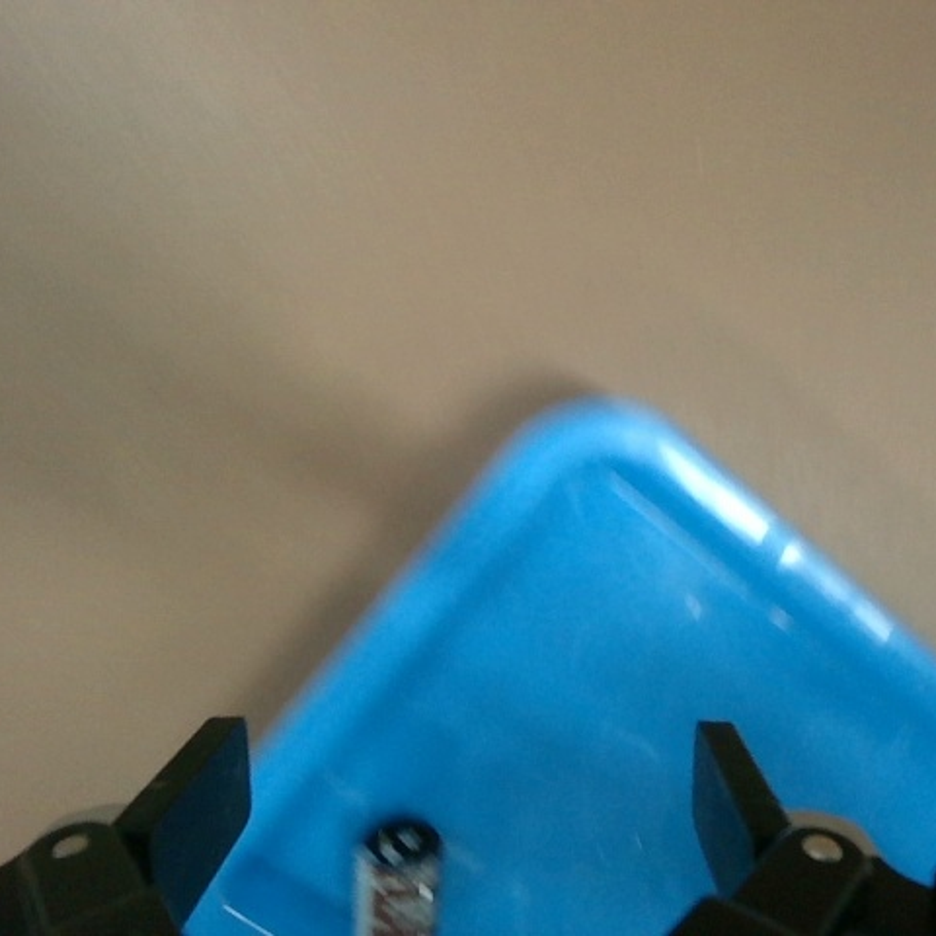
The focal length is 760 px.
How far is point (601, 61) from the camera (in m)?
0.23
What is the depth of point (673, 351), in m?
0.25
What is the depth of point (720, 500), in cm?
23.8
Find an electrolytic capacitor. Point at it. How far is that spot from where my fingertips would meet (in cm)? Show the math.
Where the fingertips would meet: at (471, 762), depth ≈ 16.4 cm
Electrolytic capacitor: at (402, 853), depth ≈ 25.7 cm
Forward = object depth - fingertip depth = 25.7 - 16.4 = 9.3 cm
Right of the fingertips ≈ -3.0 cm
Down from the fingertips ≈ 6.7 cm
Distance = sqrt(forward^2 + right^2 + down^2) = sqrt(9.3^2 + (-3.0)^2 + 6.7^2) = 11.8 cm
